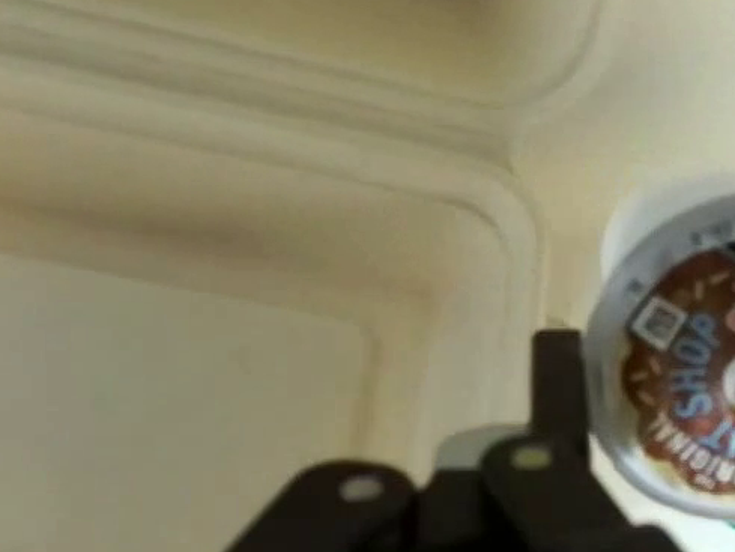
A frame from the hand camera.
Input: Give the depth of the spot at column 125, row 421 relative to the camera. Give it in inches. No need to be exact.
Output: 10 inches.
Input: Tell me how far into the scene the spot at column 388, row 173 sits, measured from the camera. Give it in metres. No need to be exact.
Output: 0.26 metres.
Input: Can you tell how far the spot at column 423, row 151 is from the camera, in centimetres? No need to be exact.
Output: 26 centimetres.
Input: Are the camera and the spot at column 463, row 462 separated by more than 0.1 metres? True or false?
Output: True.
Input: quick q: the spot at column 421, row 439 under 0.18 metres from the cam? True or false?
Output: False.
